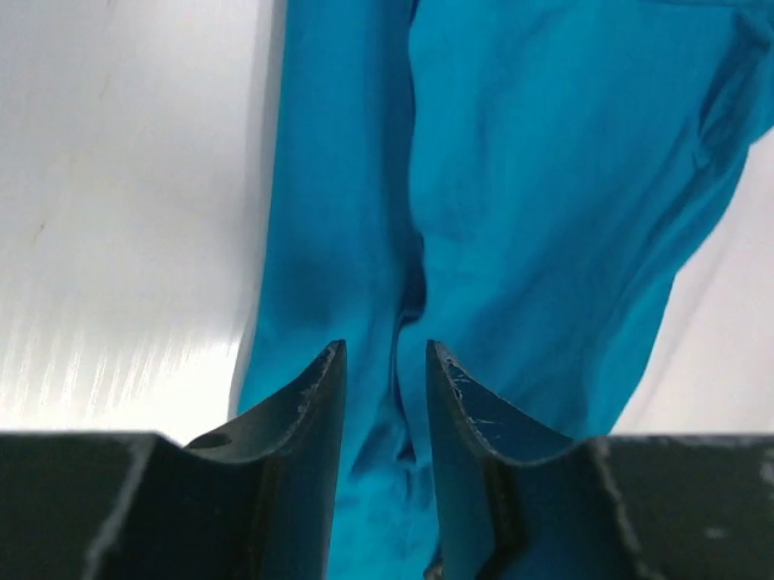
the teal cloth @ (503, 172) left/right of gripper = Right.
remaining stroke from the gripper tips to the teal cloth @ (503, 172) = 0.07 meters.
